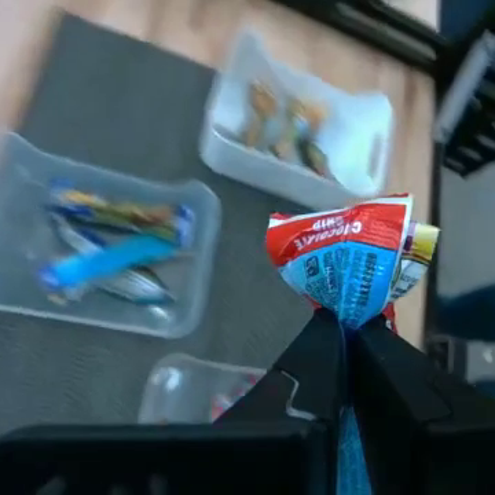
[INFO] width of the blue-and-red wrapped bar in scene (millimetres): 36
[INFO] the blue-and-red wrapped bar observed depth (millimetres): 96
